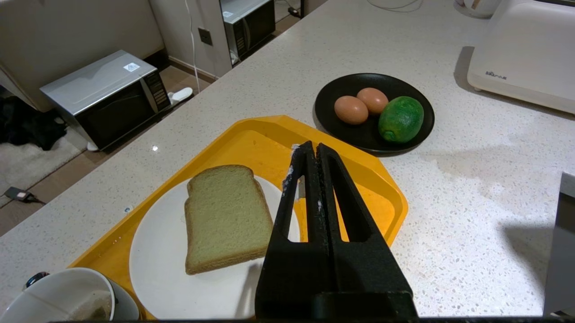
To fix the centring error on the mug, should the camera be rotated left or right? left
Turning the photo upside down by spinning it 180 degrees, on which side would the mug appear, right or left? right
